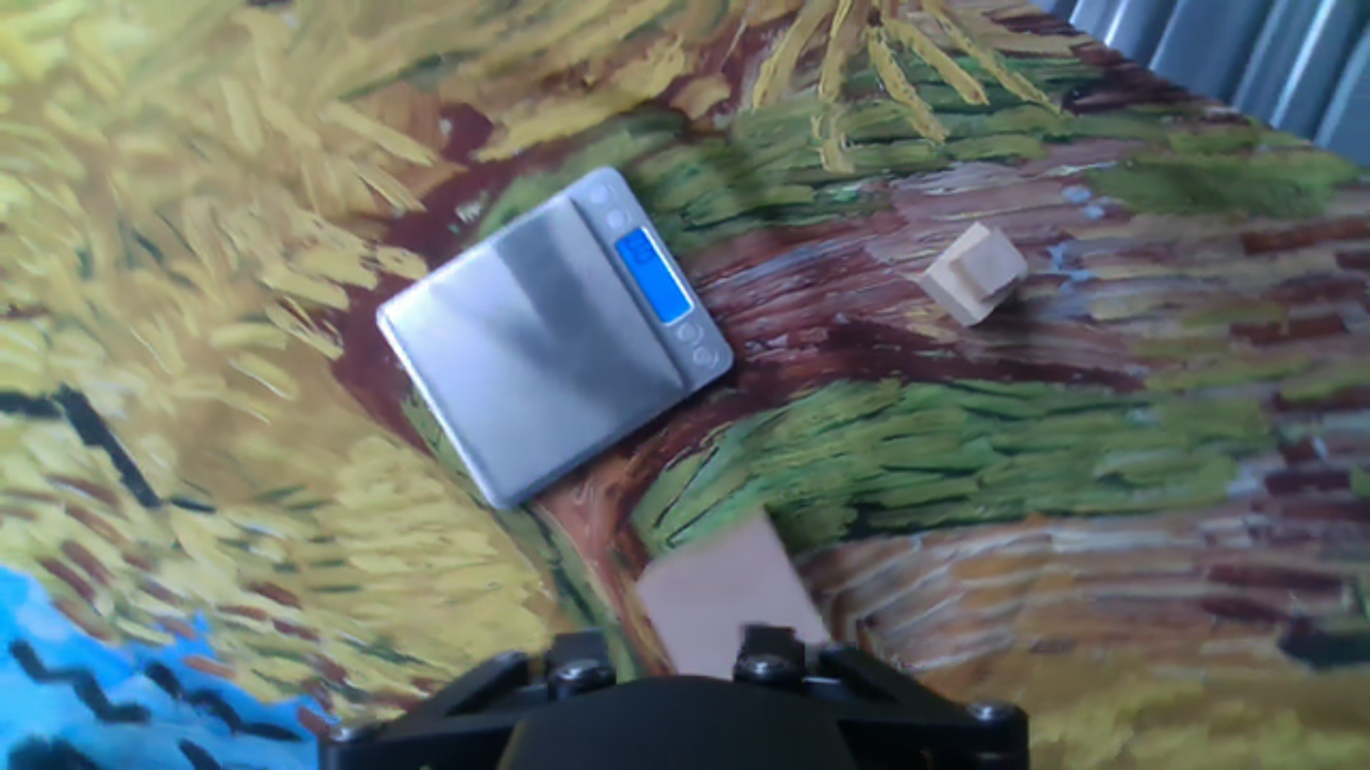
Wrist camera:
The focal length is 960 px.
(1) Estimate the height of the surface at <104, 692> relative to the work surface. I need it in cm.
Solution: The surface at <104, 692> is 0.0cm above the work surface.
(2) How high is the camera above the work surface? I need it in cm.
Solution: The lens's height over the work surface is 42.8cm.
